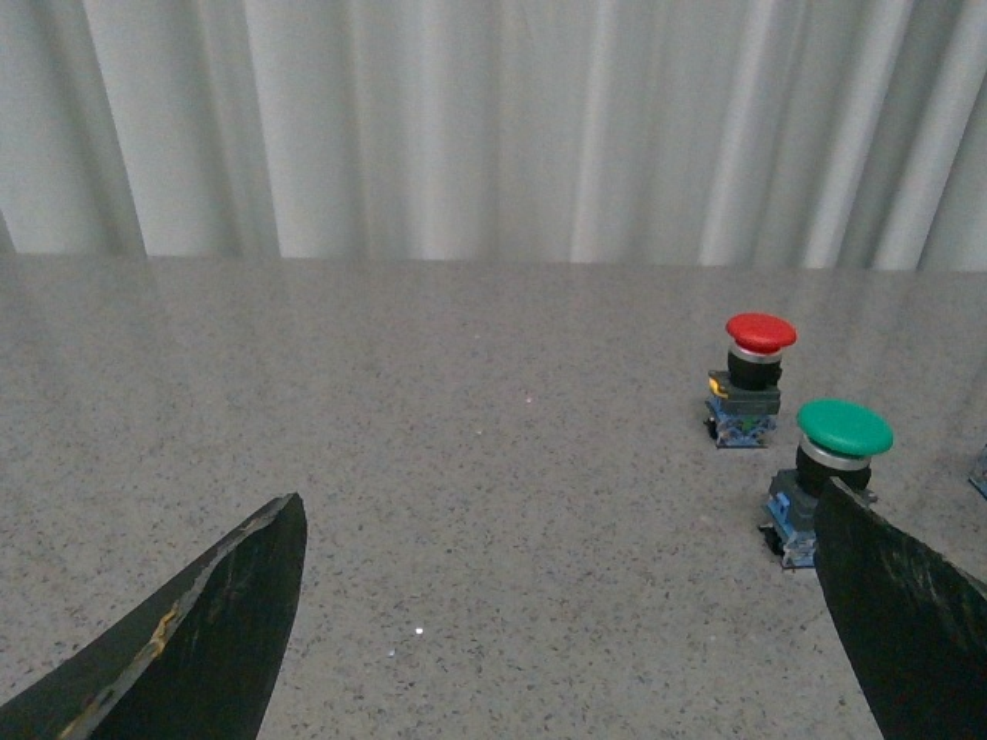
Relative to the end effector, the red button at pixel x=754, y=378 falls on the right.
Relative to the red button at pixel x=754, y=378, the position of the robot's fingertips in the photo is lower.
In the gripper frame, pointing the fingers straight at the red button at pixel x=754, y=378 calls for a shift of 0.142 meters right and 0.106 meters down.
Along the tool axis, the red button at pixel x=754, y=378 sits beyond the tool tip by 0.228 meters.
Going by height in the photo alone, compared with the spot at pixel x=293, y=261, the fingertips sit lower.
